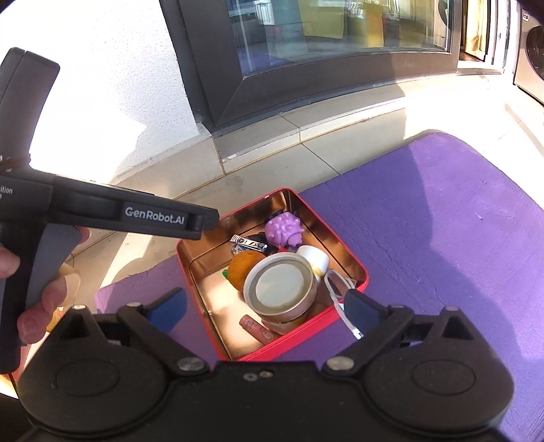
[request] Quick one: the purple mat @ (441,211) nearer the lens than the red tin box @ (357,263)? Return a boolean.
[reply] False
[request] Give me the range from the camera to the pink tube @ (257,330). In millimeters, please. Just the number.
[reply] 278
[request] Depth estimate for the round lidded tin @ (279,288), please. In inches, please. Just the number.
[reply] 10.1
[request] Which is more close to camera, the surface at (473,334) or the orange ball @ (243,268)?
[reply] surface at (473,334)
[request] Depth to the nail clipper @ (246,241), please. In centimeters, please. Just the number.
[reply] 35.4
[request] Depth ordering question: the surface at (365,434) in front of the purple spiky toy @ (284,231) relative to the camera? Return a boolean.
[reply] True
